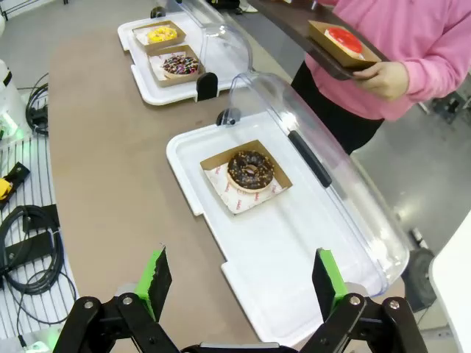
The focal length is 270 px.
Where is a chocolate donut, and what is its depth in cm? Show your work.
Position in the image: (249, 168)
Endpoints: (227, 171), (273, 171)
Span in the image = 273 - 227 = 46 px
True span ≈ 9.2 cm
Depth = focal length × true span / span in the image = 270 × 9.2 / 46 = 54.0 cm
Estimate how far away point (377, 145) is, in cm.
205.1
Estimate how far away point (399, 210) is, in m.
1.761
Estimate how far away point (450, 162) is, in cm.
220.8
